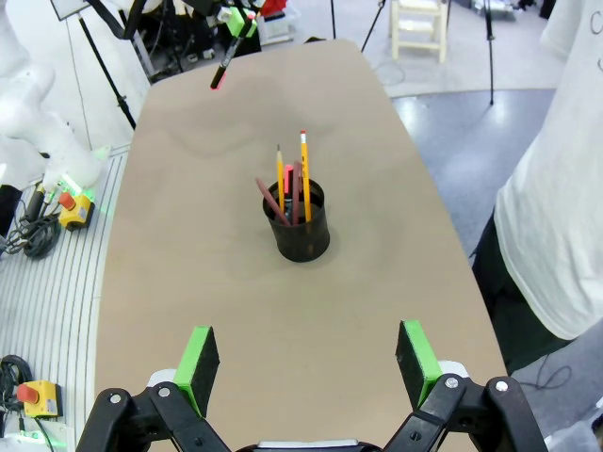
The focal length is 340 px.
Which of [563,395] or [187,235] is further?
[563,395]

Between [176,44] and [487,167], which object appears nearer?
[487,167]

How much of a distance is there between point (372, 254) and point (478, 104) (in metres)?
2.094

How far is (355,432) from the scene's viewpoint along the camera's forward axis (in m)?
0.368

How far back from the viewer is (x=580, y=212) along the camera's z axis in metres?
0.360

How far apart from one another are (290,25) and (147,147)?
9.114ft

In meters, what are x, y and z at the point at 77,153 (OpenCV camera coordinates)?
(-0.624, -0.226, 0.791)

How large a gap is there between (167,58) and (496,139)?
281.4 centimetres

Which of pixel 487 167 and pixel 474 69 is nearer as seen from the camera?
pixel 487 167

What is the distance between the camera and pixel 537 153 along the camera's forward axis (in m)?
0.447

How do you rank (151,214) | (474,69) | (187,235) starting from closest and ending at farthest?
(187,235) < (151,214) < (474,69)

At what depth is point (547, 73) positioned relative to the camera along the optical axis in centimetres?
216.3

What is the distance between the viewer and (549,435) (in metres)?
0.939

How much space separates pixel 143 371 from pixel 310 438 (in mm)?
260

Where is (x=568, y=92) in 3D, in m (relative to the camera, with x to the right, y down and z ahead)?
(0.373, -0.199, 0.342)

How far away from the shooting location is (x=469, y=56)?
234.1cm

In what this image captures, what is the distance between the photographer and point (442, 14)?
2038 millimetres

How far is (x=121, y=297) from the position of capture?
0.514m

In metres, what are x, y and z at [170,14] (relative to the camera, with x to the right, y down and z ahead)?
(-1.203, -2.015, 2.499)

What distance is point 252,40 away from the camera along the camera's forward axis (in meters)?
1.787

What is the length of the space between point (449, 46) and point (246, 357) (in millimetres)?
3011

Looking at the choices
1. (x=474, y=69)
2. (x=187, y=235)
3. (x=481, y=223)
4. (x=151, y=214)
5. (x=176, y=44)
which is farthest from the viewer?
(x=176, y=44)

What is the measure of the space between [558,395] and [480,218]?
36.96 inches
